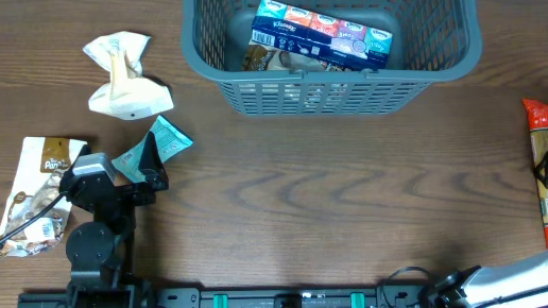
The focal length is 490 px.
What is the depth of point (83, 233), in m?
0.586
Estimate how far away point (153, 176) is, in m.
0.701
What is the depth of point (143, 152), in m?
0.709
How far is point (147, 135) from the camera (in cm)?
73.5
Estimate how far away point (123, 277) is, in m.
0.665
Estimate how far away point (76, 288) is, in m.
0.633
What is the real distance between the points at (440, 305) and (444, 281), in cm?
5.1
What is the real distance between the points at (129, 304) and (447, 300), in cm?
44.9
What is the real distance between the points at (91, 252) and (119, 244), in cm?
3.8
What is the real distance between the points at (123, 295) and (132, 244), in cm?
6.8
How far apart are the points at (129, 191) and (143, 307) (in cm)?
16.9
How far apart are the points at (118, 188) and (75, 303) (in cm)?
15.5
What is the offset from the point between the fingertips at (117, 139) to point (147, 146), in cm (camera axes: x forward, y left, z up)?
-3.1, -5.4, -0.8
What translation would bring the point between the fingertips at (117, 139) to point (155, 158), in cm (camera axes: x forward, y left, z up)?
-1.0, -6.1, -2.9
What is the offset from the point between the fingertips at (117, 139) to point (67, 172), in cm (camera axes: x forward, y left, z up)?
-4.6, 5.8, -4.6
